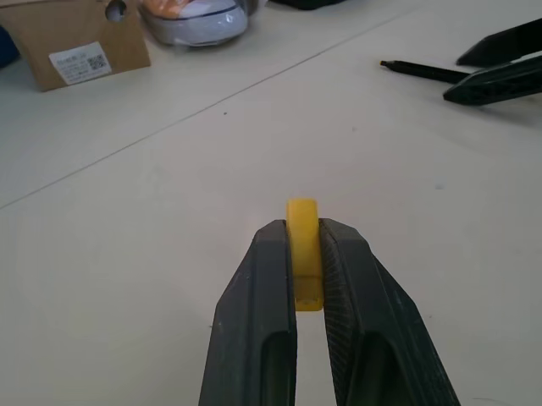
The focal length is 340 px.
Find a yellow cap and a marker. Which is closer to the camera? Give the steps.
Yellow cap: at (302, 211), depth ≈ 9.5 cm
Marker: at (419, 71), depth ≈ 30.4 cm
Compare the depths: 9.5 < 30.4
Answer: yellow cap
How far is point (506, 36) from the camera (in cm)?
28.1
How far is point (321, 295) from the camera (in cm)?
8.7
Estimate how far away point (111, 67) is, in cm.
35.6
